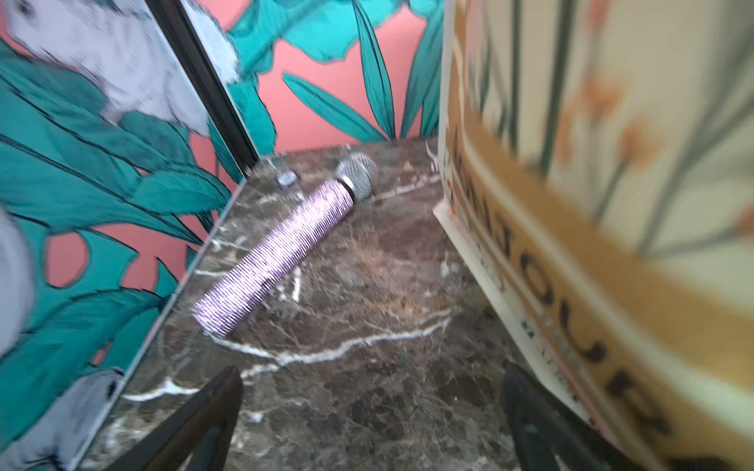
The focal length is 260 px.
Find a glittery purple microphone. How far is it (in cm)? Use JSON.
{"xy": [277, 252], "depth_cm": 26.3}
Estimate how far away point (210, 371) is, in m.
0.227
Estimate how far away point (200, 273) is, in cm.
30.5
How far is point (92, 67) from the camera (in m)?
0.273
